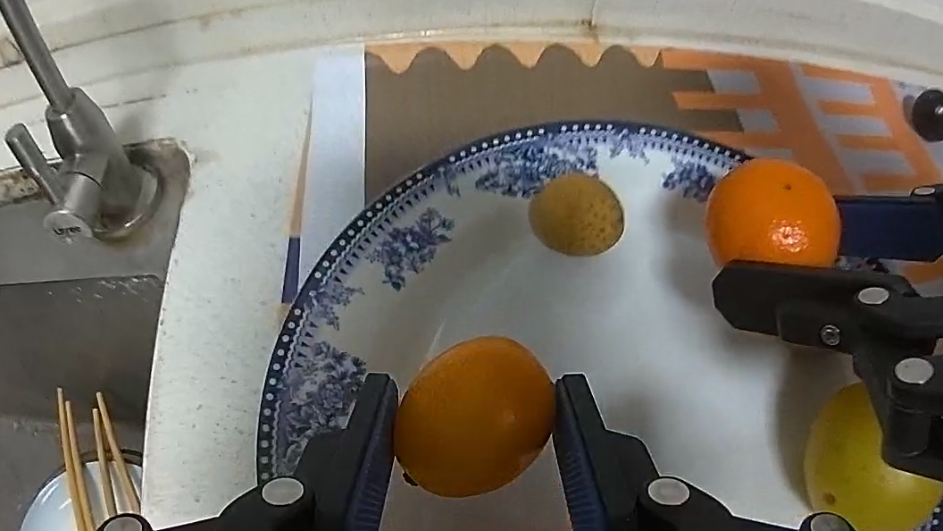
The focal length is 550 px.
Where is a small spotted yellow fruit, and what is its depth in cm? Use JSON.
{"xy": [575, 216], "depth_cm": 16.0}
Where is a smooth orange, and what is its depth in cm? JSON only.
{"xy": [471, 415], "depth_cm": 10.5}
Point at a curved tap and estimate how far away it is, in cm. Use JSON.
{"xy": [69, 170], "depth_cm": 16.0}
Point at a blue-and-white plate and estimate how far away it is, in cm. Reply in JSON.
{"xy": [356, 285], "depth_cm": 15.6}
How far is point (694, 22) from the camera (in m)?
0.250
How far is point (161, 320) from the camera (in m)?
0.161
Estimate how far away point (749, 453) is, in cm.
13.9
